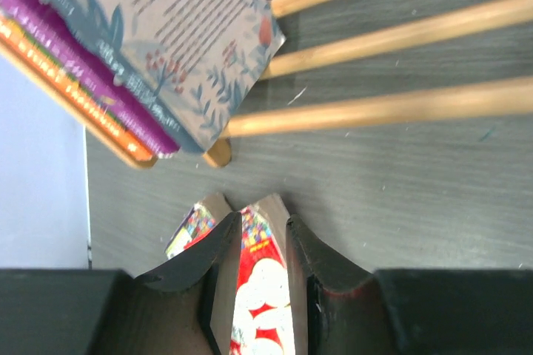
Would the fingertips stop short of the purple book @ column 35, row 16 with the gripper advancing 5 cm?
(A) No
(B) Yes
B
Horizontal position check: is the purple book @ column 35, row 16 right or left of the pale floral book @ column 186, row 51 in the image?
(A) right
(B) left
B
